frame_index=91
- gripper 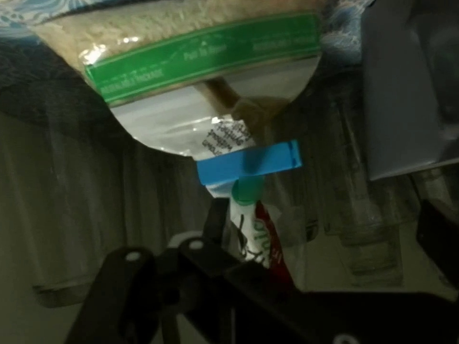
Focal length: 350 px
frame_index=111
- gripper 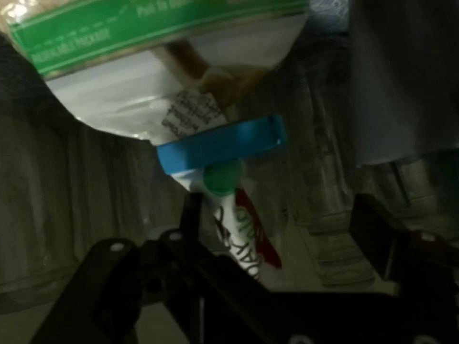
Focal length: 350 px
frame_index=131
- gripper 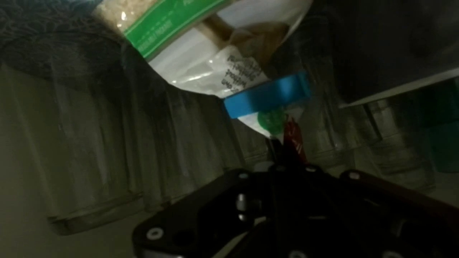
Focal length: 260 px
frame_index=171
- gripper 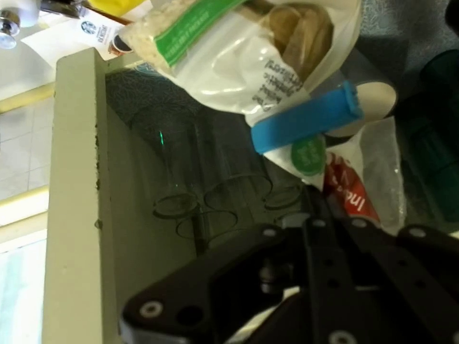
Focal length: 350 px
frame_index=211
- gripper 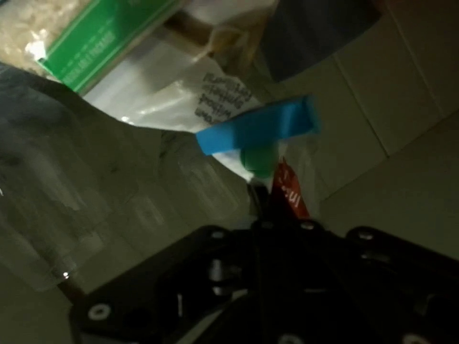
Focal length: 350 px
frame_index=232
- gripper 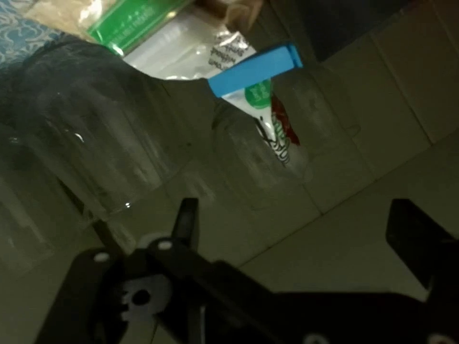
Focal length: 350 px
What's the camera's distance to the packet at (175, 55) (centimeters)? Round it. 19 centimeters
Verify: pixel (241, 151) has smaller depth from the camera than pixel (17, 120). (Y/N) N
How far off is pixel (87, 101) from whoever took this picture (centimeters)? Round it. 24 centimeters
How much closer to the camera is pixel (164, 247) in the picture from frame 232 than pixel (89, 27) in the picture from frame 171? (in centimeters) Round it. 62 centimeters
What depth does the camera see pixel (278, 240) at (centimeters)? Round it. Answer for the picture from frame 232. 45 centimeters
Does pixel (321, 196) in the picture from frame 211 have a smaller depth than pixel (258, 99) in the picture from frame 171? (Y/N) N
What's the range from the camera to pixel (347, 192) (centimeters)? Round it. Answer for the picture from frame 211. 44 centimeters
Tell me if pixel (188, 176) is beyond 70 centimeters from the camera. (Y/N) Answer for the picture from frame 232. N
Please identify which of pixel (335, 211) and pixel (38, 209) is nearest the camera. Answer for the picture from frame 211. Pixel (38, 209)
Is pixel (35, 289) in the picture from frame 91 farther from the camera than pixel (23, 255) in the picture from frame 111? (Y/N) Y
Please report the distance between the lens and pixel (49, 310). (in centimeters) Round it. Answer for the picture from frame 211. 37 centimeters
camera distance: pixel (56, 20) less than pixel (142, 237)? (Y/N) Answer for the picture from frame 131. N
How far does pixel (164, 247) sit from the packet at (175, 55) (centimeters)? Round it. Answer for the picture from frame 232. 12 centimeters
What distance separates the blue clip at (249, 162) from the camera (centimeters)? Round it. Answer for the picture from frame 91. 17 centimeters
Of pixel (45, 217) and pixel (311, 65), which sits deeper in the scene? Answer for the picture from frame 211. Pixel (311, 65)
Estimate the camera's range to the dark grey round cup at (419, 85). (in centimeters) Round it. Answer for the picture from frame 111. 15 centimeters
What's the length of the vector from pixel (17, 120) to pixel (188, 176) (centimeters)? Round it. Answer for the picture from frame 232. 20 centimeters
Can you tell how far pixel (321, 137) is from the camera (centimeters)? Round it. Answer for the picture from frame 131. 30 centimeters
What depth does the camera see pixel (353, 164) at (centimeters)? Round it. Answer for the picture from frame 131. 31 centimeters
